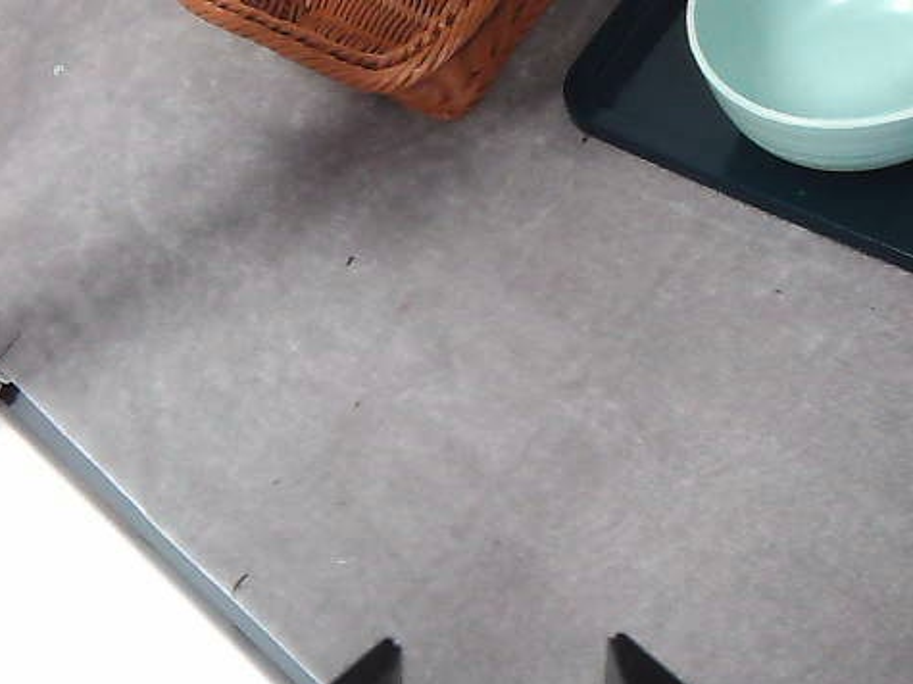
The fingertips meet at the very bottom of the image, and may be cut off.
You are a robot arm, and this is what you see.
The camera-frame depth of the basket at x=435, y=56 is 0.353 m.
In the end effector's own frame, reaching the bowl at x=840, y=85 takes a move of 0.135 m to the right, 0.085 m up and 0.271 m forward.
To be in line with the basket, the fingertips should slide 0.026 m to the left.
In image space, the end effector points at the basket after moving up.
